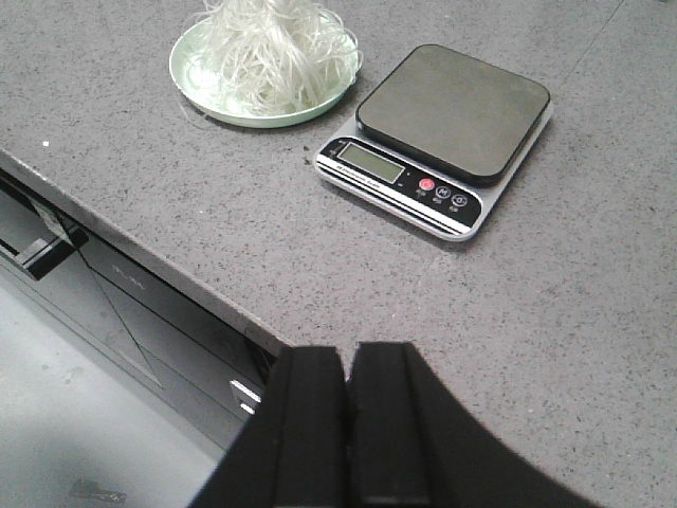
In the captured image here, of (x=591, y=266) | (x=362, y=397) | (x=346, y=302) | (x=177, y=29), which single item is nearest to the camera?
(x=362, y=397)

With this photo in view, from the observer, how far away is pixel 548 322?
372mm

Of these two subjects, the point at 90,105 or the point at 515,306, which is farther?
the point at 90,105

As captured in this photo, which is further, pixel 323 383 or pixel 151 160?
pixel 151 160

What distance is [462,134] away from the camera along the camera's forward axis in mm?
435

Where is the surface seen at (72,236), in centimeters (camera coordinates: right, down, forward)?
(-29.6, -0.6, 59.1)

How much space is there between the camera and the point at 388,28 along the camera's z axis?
591mm

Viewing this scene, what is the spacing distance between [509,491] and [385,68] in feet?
1.72

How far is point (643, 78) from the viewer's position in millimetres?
551

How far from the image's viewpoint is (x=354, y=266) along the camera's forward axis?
1.295 feet

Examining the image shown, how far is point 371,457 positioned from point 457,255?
0.34m

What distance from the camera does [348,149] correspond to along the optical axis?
0.44 meters

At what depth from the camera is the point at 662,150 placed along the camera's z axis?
19.09 inches

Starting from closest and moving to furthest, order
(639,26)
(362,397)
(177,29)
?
1. (362,397)
2. (177,29)
3. (639,26)

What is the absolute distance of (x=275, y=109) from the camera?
0.47 m

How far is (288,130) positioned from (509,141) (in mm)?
195

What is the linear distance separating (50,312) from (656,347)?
1328mm

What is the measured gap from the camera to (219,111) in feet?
1.53

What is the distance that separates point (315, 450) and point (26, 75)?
0.57 meters

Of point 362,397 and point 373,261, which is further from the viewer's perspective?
point 373,261

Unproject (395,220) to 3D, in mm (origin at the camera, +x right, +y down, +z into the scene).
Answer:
(49, -17, 423)

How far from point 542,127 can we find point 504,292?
0.557 ft

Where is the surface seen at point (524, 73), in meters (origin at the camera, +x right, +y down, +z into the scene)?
(0.198, -0.176, 0.549)
